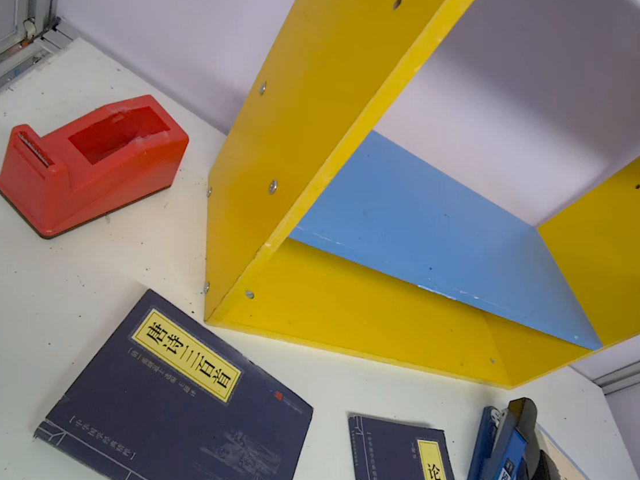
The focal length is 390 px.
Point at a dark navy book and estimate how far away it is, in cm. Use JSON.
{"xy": [173, 415], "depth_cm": 31.3}
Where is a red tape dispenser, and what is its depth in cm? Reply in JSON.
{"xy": [77, 173], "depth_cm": 31.6}
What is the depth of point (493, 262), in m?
0.45
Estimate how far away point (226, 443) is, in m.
0.33
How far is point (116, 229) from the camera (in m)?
0.38
